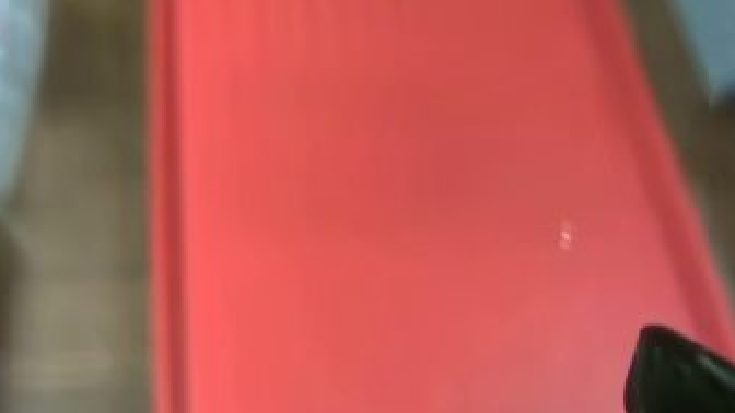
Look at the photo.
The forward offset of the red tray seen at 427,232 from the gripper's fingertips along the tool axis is 9 inches.
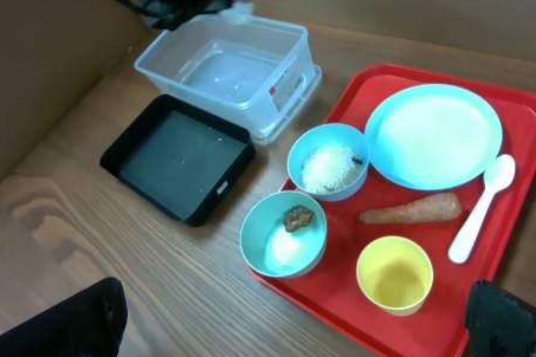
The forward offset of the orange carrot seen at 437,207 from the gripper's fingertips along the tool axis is 13 inches.
